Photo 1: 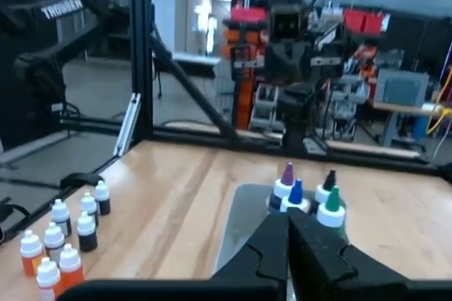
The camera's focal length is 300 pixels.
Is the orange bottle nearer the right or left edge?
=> left
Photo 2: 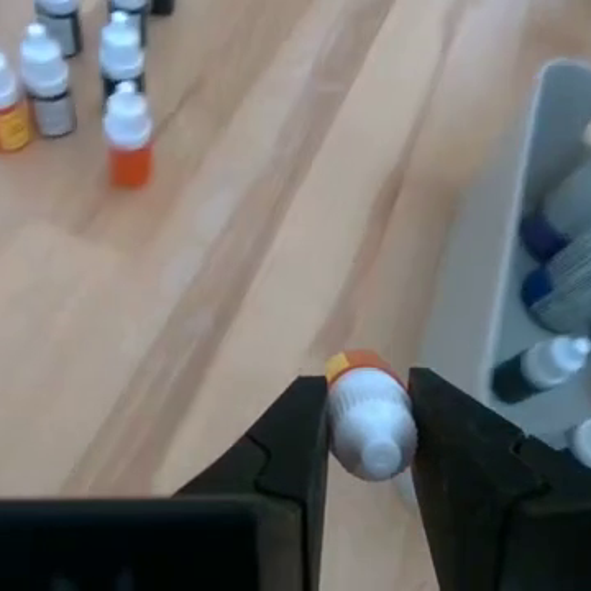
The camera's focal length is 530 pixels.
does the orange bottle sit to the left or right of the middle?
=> left
